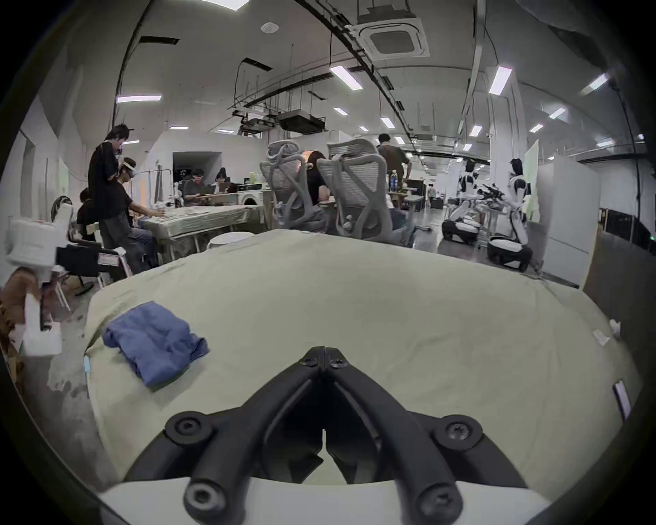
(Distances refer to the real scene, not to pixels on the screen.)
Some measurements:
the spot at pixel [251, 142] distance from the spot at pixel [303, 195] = 648 centimeters
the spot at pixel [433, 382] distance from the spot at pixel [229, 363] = 34 centimeters
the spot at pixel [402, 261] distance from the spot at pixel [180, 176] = 676 centimeters
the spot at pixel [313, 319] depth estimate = 40 centimeters
